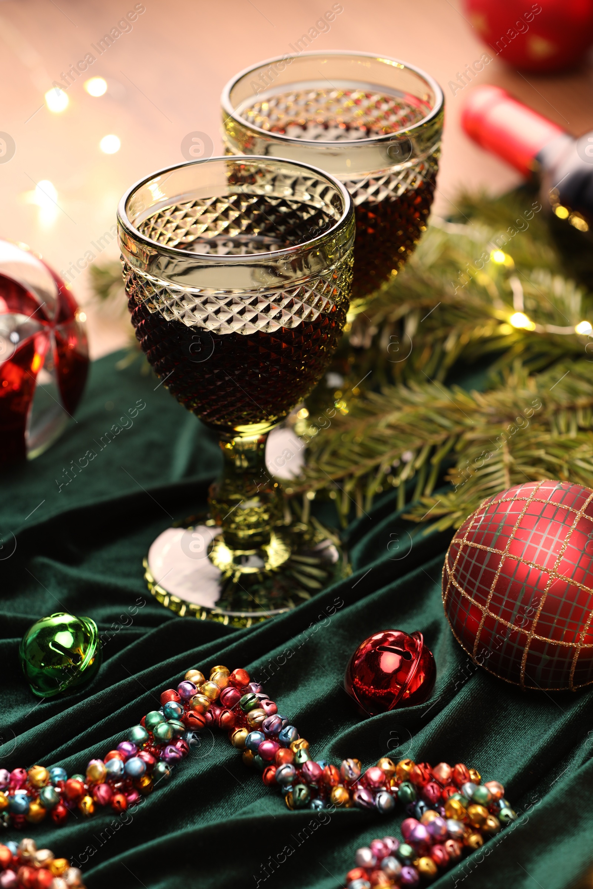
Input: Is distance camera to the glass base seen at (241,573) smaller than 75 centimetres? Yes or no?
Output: Yes.
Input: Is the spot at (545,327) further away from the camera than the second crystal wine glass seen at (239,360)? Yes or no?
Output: Yes.
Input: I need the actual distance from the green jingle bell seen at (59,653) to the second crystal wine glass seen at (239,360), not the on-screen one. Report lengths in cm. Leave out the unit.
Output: 12
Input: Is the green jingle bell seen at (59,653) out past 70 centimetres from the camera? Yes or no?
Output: No.
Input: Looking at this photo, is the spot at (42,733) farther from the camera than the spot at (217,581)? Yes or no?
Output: No.
